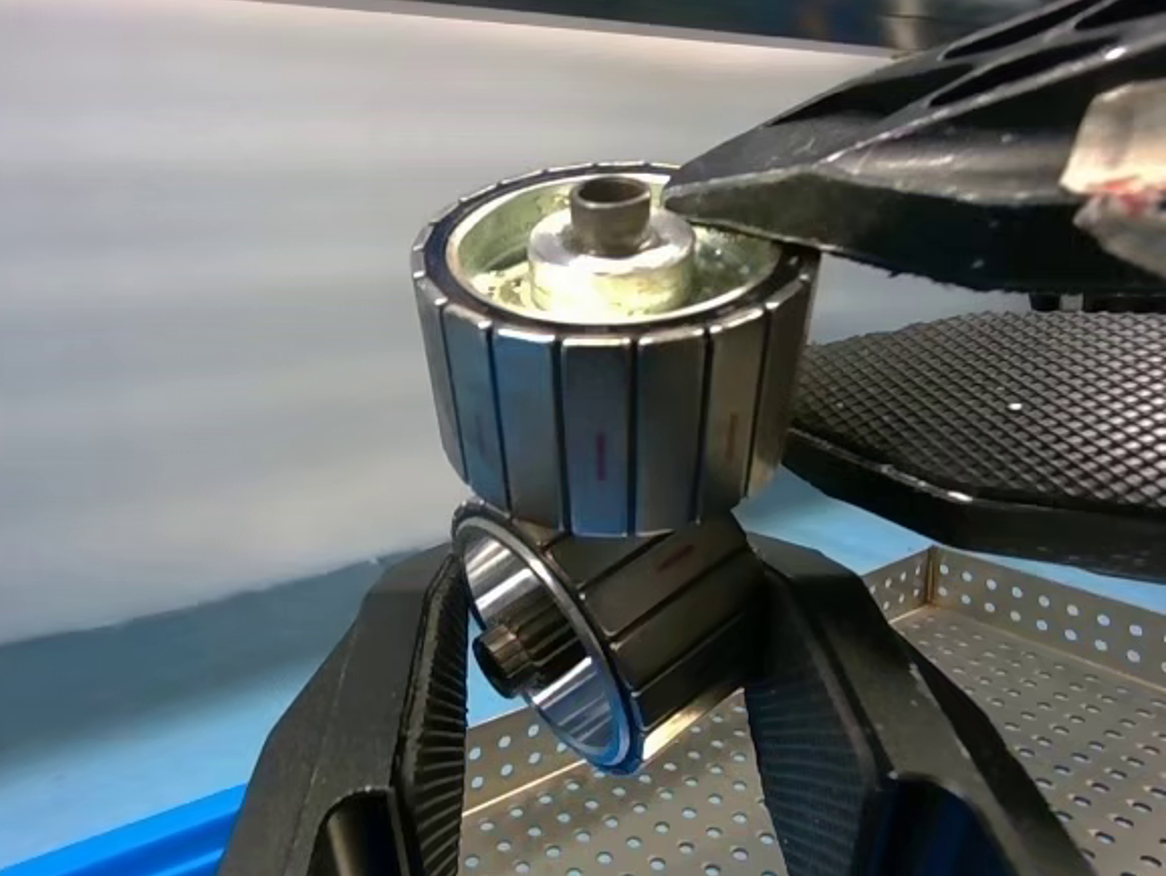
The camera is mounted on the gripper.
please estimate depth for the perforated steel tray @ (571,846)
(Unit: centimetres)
32.6 centimetres
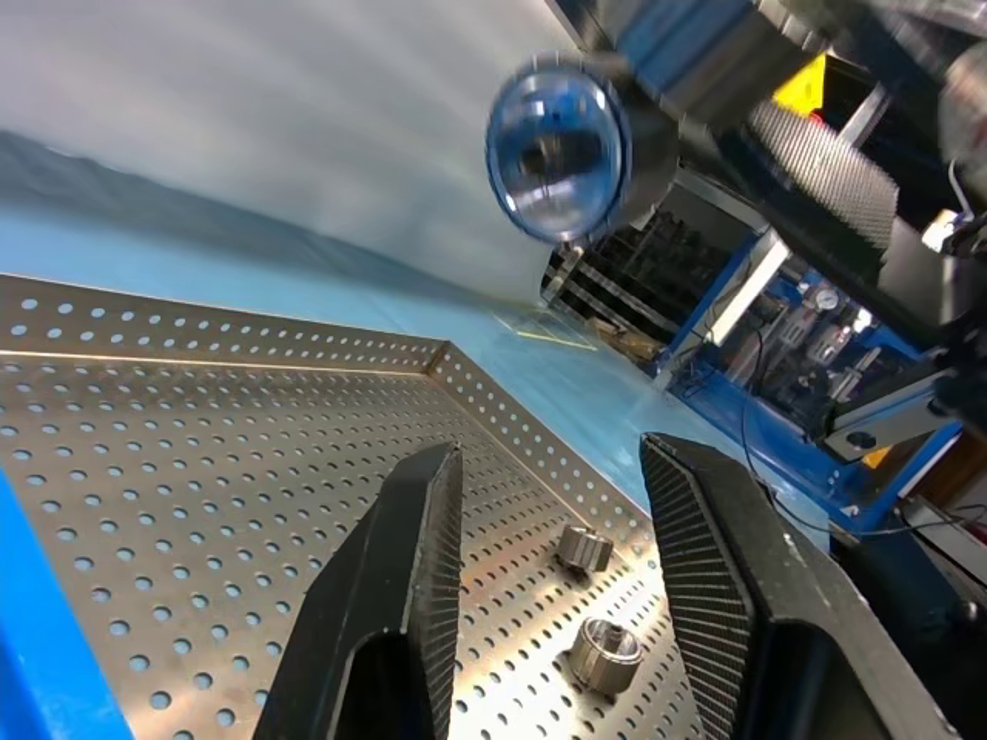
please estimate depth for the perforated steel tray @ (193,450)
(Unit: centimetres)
28.3 centimetres
